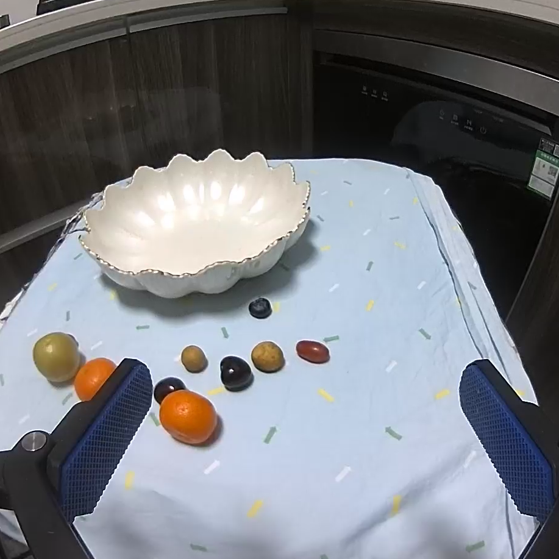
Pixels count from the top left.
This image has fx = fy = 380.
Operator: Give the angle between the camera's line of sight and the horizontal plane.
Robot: 41 degrees
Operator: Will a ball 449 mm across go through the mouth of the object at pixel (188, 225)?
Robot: no
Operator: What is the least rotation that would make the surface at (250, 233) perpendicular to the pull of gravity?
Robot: 3 degrees
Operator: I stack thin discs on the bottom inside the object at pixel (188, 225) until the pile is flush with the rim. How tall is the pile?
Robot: 60 mm
